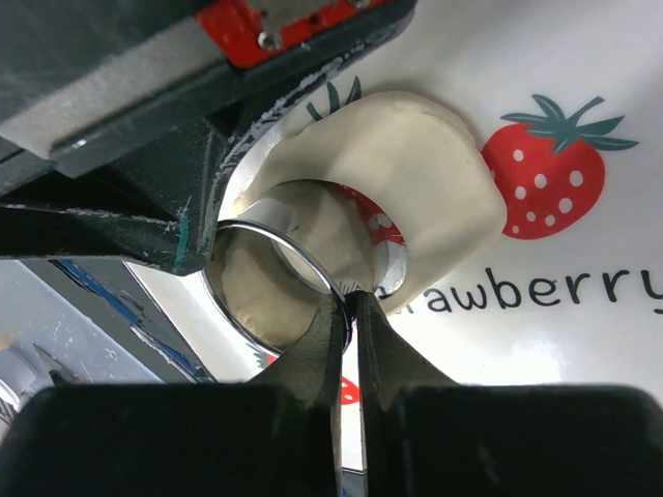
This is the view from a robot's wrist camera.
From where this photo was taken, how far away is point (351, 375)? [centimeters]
About 8 cm.
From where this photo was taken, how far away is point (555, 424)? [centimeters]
About 3 cm.
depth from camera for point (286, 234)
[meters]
About 0.13 m.
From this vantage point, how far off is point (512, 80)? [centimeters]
About 10 cm.
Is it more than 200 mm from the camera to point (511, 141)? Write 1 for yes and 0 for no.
0
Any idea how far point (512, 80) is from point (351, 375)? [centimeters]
About 8 cm.
